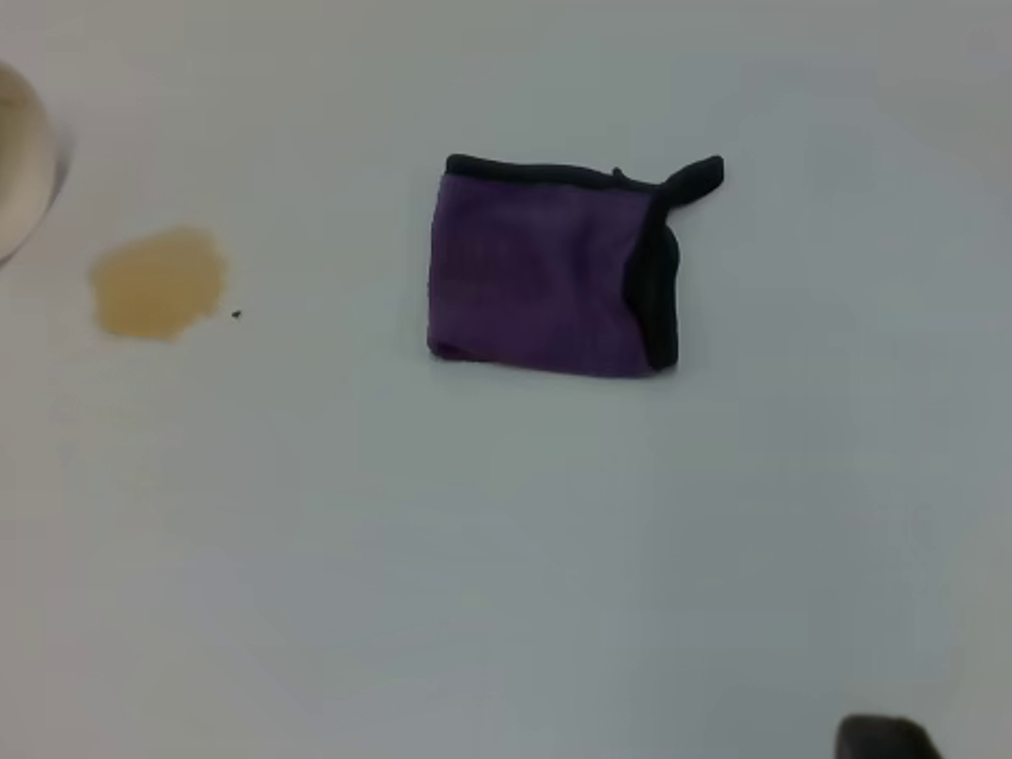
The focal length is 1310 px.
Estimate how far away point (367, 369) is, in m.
0.584
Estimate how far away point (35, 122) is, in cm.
62.9
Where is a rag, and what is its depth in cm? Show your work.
Position in the image: (545, 274)
Endpoints: (430, 265), (677, 267)
Size in the image = √((677 - 430)² + (267 - 265)²) = 247 px
Physical size ≈ 11.4 cm
Depth = focal length × physical size / size in the image = 1310 × 11.4 / 247 = 60.5 cm
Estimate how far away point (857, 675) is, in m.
0.514
